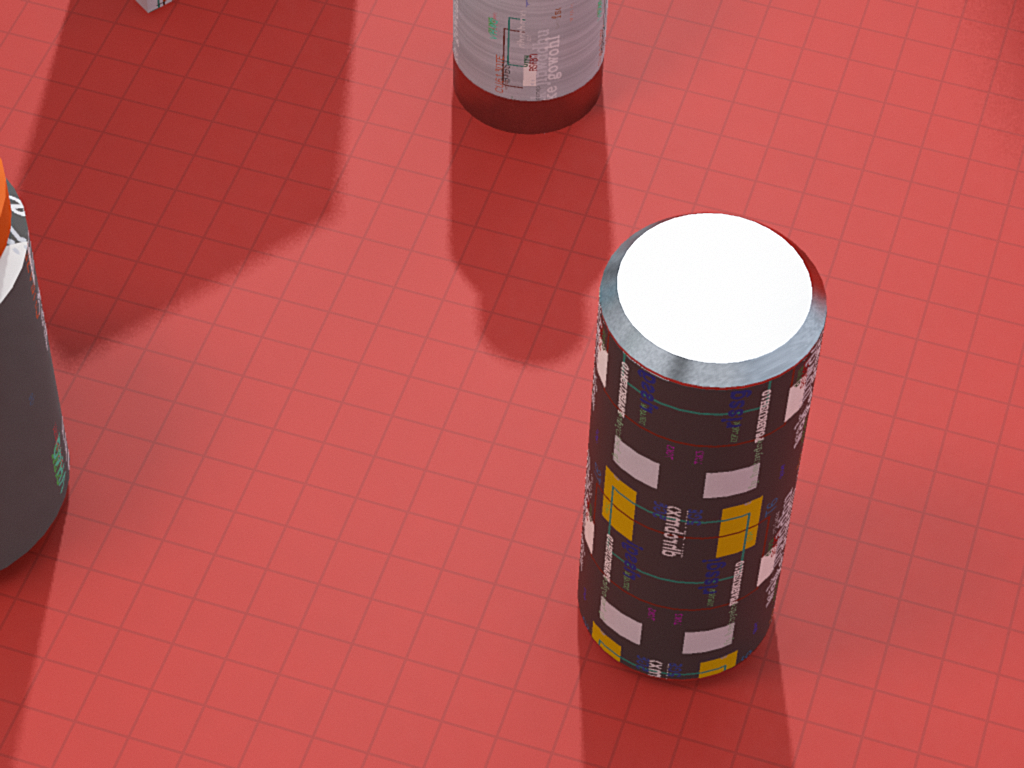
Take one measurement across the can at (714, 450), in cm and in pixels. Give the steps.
Physical size ≈ 5.2 cm
Opposite edges: (589, 428), (799, 465)
Size in pixels = √((799 − 589)² + (465 − 428)²) = 213 px
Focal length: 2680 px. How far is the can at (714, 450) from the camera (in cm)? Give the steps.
Distance = focal length × physical size ÷ size in pixels = 2680 × 5.2 ÷ 213 = 65.4 cm
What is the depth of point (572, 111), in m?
0.832
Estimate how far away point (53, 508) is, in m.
0.729
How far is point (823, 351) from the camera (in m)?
0.783
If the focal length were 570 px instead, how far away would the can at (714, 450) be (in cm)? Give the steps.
Distance = focal length × physical size ÷ size in pixels = 570 × 5.2 ÷ 213 = 13.9 cm
